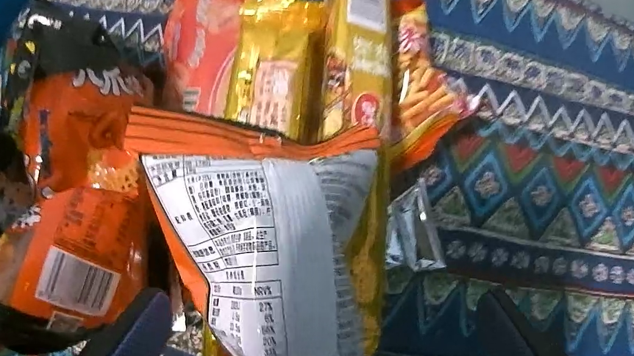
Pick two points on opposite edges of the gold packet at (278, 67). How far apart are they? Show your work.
Physical size ≈ 3.9 cm
Endpoints: (233, 61), (320, 74)
Size in the image = √((320 − 233)² + (74 − 61)²) = 88 px
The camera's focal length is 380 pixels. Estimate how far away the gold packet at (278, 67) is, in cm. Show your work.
Depth = focal length × physical size ÷ size in the image = 380 × 3.9 ÷ 88 = 16.8 cm
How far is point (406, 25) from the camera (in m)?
0.19
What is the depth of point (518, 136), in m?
0.21
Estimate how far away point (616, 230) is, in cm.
18.9
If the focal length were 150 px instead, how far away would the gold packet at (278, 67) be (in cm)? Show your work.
Depth = focal length × physical size ÷ size in the image = 150 × 3.9 ÷ 88 = 6.6 cm
